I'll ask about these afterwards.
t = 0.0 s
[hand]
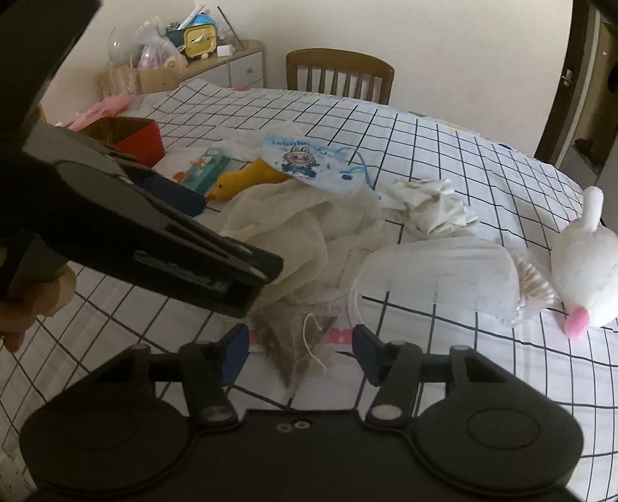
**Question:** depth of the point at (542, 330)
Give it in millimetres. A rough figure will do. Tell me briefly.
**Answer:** Close to 180 millimeters.

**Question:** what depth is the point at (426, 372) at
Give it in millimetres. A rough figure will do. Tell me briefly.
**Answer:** Somewhere near 80 millimeters.

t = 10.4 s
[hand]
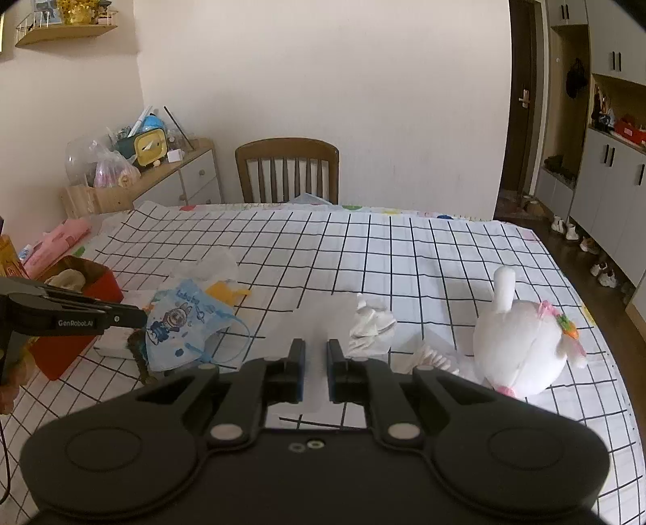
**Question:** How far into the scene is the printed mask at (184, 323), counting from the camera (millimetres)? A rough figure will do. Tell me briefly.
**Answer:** Depth: 312 millimeters.

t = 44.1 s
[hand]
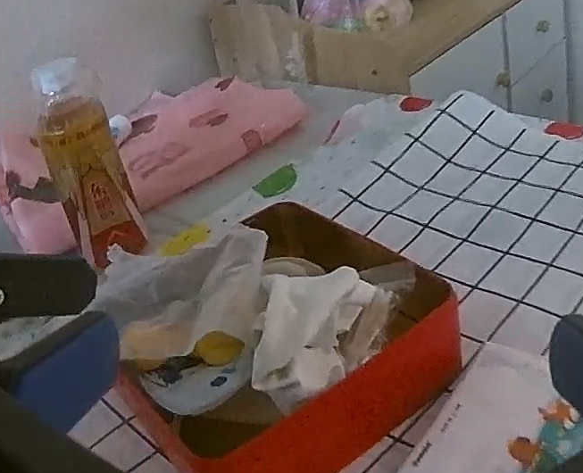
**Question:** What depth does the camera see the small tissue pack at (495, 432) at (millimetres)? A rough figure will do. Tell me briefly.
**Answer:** Maybe 334 millimeters.

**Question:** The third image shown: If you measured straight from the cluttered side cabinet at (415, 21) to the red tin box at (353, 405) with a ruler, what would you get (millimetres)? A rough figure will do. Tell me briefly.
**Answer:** Around 729 millimeters, point to point.

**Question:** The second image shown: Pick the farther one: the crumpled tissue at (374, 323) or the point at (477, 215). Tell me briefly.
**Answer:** The point at (477, 215) is further away.

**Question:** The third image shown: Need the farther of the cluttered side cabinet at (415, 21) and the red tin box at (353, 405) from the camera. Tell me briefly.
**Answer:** The cluttered side cabinet is farther.

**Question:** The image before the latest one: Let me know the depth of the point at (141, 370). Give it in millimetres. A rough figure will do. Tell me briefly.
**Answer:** The depth is 282 millimeters.

